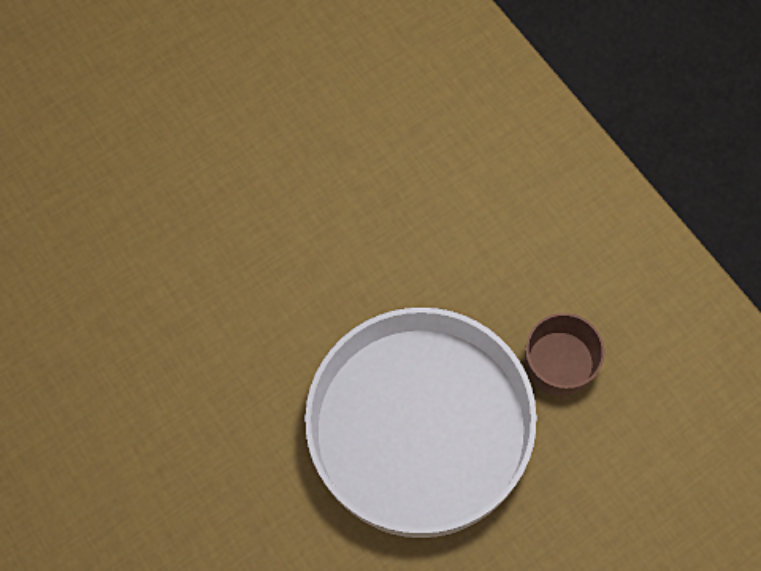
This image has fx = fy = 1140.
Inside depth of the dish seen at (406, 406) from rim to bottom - 3.0 centimeters
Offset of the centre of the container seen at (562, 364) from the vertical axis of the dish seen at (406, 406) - 10.1 centimeters
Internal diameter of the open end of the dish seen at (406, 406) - 13.5 centimeters
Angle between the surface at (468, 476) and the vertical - 90°
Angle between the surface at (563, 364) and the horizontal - 0°
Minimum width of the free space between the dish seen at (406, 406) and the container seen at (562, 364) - 0.6 centimeters
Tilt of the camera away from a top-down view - 21°
